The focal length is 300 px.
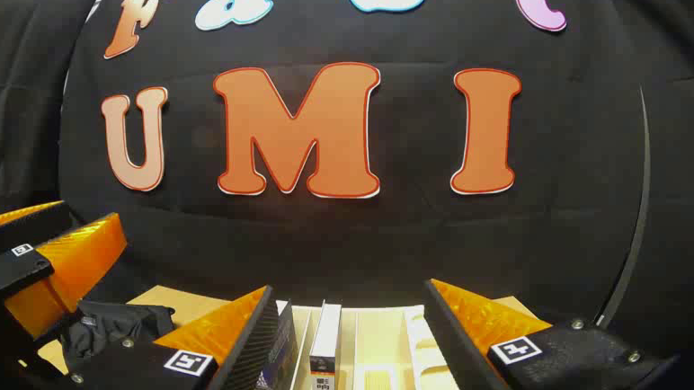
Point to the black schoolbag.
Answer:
[115,330]

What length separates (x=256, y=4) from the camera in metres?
0.526

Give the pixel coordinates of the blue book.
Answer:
(277,361)

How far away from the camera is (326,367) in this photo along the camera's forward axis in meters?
0.301

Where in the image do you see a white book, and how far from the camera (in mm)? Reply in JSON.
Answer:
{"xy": [324, 361], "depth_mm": 297}

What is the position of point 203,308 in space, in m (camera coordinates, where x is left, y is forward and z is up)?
(0.396, 0.687, -0.380)

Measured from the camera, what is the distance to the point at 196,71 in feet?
1.825

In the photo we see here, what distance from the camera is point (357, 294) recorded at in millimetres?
704

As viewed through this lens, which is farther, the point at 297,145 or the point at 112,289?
the point at 112,289

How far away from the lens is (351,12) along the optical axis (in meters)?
0.512

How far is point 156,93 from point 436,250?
81.1 cm

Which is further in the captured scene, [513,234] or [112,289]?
[112,289]

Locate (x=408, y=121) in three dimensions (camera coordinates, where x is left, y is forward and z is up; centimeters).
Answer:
(-12.7, 56.3, 16.7)

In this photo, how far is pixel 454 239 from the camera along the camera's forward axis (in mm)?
640

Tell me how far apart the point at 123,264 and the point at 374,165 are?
92.3cm

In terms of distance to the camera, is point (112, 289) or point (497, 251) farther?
point (112, 289)

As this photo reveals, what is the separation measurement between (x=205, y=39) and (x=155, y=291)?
33.52 inches

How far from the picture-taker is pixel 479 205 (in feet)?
2.009

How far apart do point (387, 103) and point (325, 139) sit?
0.151 m

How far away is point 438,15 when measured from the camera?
0.500m
